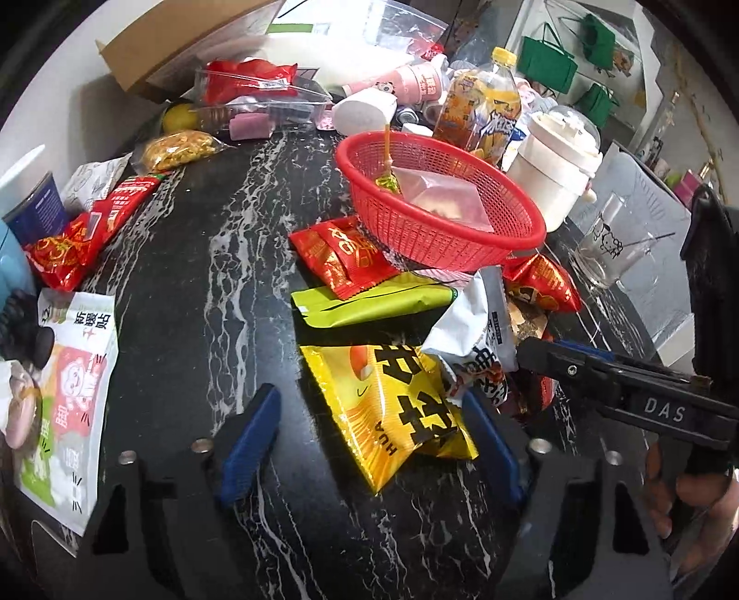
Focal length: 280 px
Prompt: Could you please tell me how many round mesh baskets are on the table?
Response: There is one round mesh basket on the table.

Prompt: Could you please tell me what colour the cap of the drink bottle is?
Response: The cap of the drink bottle is yellow.

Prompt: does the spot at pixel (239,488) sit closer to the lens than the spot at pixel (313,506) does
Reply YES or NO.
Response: YES.

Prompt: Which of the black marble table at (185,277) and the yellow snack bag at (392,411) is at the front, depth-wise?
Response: yellow snack bag

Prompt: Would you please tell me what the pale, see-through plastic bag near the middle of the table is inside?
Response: The see-through plastic bag is inside the plastic basket.

